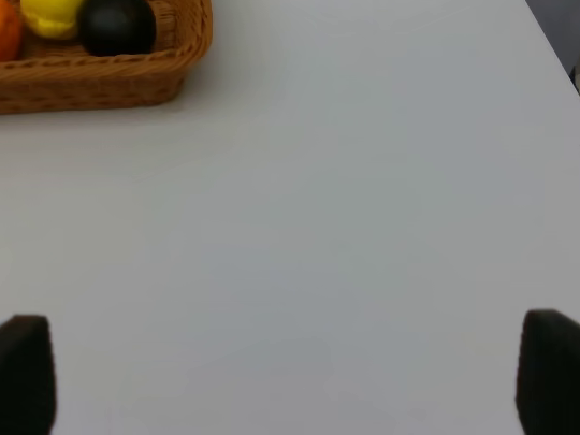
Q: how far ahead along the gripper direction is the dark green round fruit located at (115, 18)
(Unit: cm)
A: 42.3 cm
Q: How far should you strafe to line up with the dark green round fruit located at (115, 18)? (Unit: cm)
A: Left: 12.3 cm
